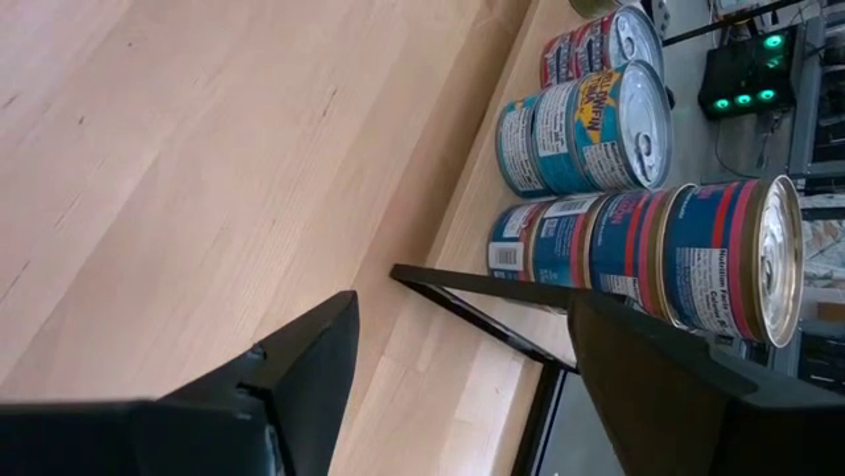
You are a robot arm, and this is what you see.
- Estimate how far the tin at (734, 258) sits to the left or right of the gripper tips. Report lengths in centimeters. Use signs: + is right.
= 13.3
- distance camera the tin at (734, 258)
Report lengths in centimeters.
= 19.6
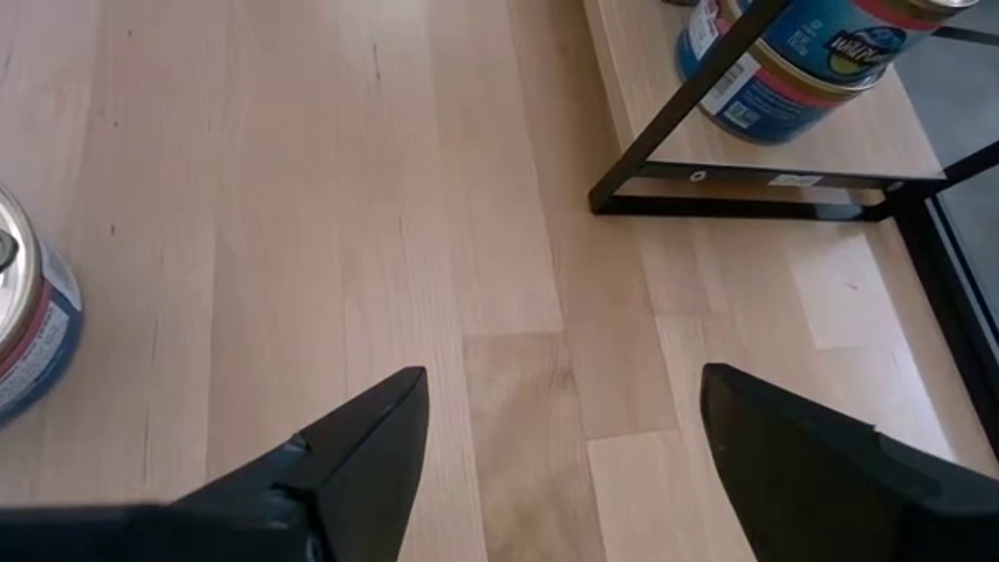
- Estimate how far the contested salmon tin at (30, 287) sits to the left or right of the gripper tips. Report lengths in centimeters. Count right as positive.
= -14.5
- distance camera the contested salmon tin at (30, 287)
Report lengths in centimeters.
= 15.0
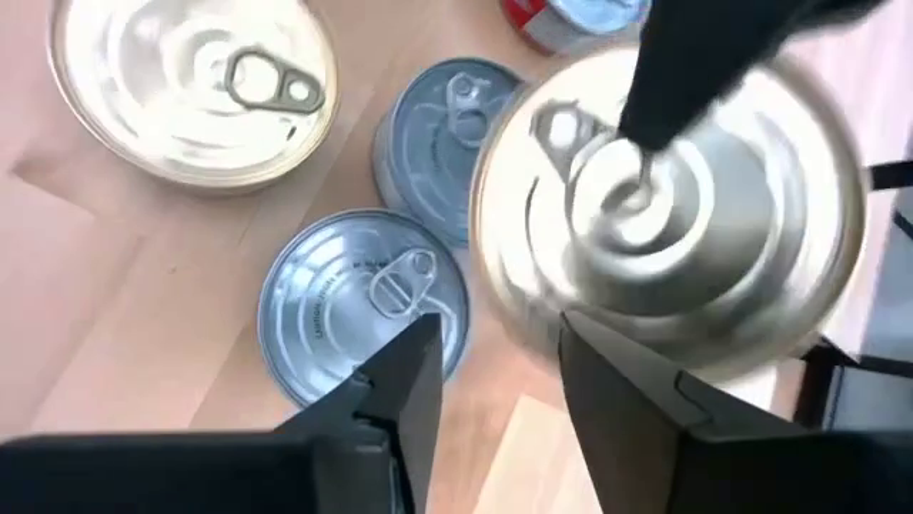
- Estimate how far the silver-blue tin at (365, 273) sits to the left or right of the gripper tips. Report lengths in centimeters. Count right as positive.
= -4.6
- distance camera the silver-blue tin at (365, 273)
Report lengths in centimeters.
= 18.8
